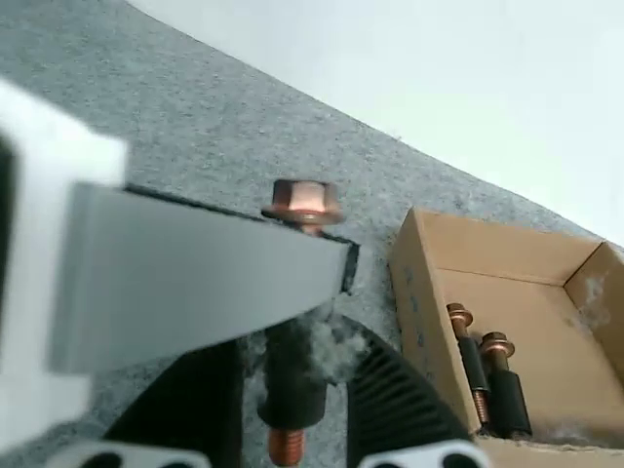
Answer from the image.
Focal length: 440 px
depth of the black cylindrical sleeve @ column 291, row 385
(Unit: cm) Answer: Its depth is about 11.1 cm.
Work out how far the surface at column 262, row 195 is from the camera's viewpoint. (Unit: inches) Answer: Roughly 13.9 in.
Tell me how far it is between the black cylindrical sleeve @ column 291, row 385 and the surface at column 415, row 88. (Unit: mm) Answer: Roughly 411 mm in a straight line.
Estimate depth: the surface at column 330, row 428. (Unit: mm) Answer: The depth is 215 mm.
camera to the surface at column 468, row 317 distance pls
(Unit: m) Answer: 0.275 m, roughly.
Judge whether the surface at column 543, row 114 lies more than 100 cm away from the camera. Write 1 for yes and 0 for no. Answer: 0
